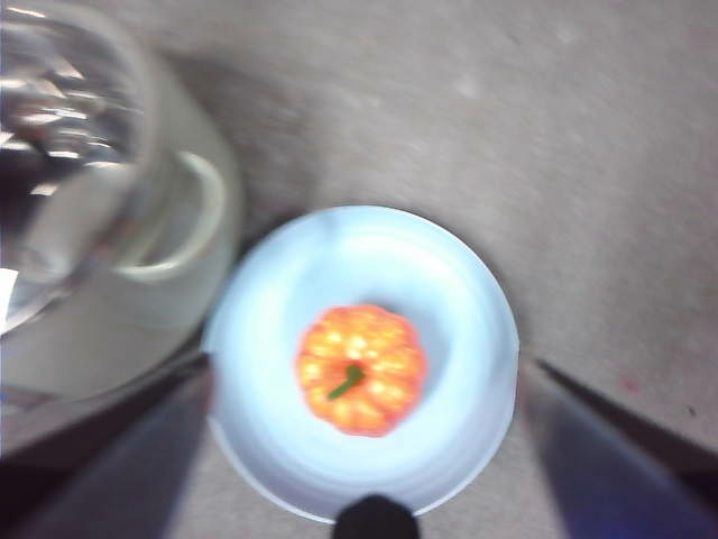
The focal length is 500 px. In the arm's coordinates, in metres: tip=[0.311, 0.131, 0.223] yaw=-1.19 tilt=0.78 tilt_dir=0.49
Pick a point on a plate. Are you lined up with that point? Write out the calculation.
Plate: pixel (449, 292)
Where the gripper would land if lowered vertically: (395, 431)
Offset right in the picture ≈ 0.037 m
Offset up in the picture ≈ 0.092 m
Picture right, in the arm's axes = (cos(yaw), sin(yaw)) = (cos(-1.19), sin(-1.19)) = (0.372, -0.928)
Picture up, in the arm's axes = (-sin(yaw), cos(yaw)) = (0.928, 0.372)
Move = offset right * picture right + offset up * picture up = 0.037 * (0.372, -0.928) + 0.092 * (0.928, 0.372) = (0.099, 0.000) m
Target = tip + move = (0.311, 0.131) + (0.099, 0.000) = (0.410, 0.131) m
Distance to move = sqrt(0.099^2 + 0.000^2) = 0.099 m
Lined up (within 0.02 m)? 0.099 >= 0.02, so no
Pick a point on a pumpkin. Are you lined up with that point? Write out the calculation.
Pumpkin: pixel (359, 368)
Where the gripper would land if lowered vertically: (395, 431)
Offset right in the picture ≈ -0.019 m
Offset up in the picture ≈ 0.030 m
Picture right, in the arm's axes = (cos(yaw), sin(yaw)) = (cos(-1.19), sin(-1.19)) = (0.372, -0.928)
Picture up, in the arm's axes = (-sin(yaw), cos(yaw)) = (0.928, 0.372)
Move = offset right * picture right + offset up * picture up = -0.019 * (0.372, -0.928) + 0.030 * (0.928, 0.372) = (0.021, 0.029) m
Target = tip + move = (0.311, 0.131) + (0.021, 0.029) = (0.332, 0.160) m
Distance to move = sqrt(0.021^2 + 0.029^2) = 0.036 m
Lined up (within 0.02 m)? 0.036 >= 0.02, so no
